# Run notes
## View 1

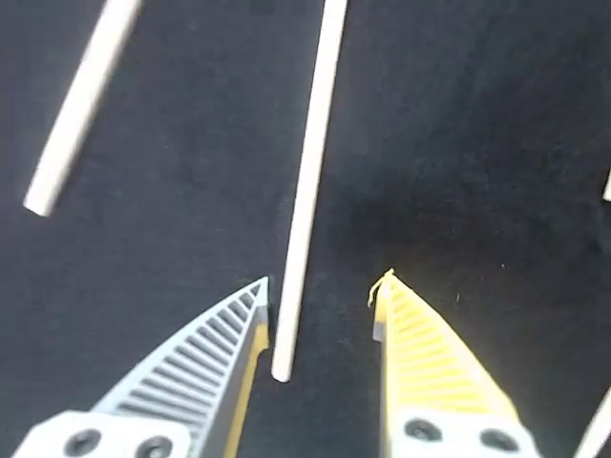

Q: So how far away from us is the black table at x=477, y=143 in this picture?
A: Around 131 millimeters
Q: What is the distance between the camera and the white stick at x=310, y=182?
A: Around 138 millimeters
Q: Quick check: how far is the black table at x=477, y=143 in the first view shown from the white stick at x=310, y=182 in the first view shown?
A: Around 52 millimeters
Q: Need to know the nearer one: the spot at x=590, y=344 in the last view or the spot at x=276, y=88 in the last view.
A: The spot at x=276, y=88 in the last view
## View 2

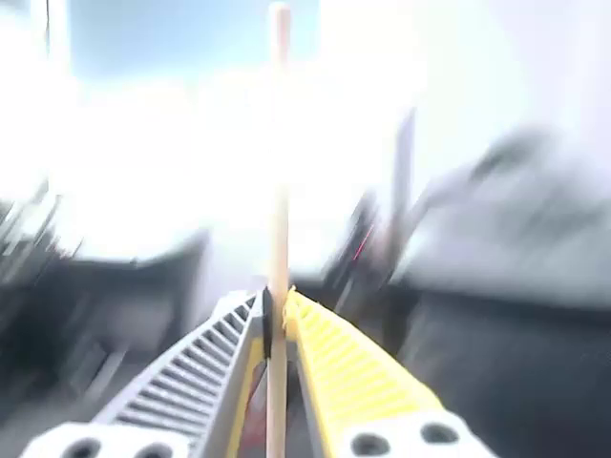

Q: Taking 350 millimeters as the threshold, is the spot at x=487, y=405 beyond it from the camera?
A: Yes
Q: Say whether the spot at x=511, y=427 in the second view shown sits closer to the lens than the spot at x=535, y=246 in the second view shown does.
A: Yes
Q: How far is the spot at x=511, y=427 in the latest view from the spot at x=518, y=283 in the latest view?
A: Around 225 millimeters
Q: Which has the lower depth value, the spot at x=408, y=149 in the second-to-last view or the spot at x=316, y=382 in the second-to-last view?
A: The spot at x=408, y=149 in the second-to-last view
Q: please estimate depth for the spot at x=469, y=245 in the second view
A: Around 763 millimeters
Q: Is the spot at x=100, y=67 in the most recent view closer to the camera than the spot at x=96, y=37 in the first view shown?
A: No
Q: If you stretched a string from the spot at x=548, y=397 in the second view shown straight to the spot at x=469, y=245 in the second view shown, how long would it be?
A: Around 277 millimeters
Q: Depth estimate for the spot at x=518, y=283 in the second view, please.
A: Around 702 millimeters
